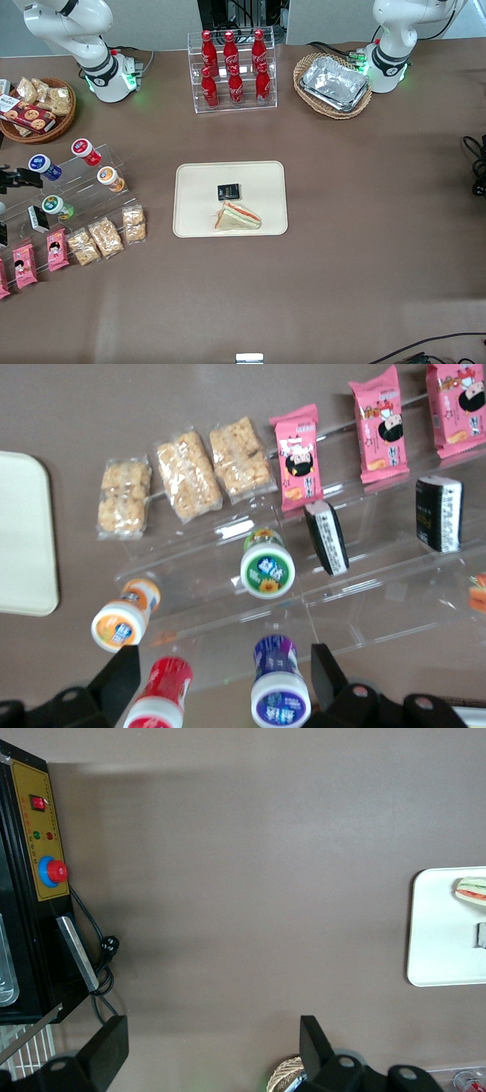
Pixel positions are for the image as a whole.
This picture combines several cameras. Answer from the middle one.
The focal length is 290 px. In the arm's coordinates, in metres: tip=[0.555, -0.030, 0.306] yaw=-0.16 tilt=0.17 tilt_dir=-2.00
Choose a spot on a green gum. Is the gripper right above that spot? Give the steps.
Green gum: pixel (268, 567)
Spot straight below the gripper: (244, 555)
Error right in the picture ~ 0.024 m
Error up in the picture ~ -0.010 m
Picture right, in the arm's axes = (cos(yaw), sin(yaw)) = (cos(-0.16), sin(-0.16)) = (0.987, -0.159)
Picture up, in the arm's axes = (-sin(yaw), cos(yaw)) = (0.159, 0.987)
Move = error right * picture right + error up * picture up = 0.024 * (0.987, -0.159) + (-0.010) * (0.159, 0.987) = (0.022, -0.014) m
New position = tip + move = (0.555, -0.030) + (0.022, -0.014) = (0.577, -0.044) m
Length of the move = sqrt(0.022**2 + (-0.014)**2) = 0.026 m
Lined up (within 0.02 m)? 0.026 >= 0.02, so no
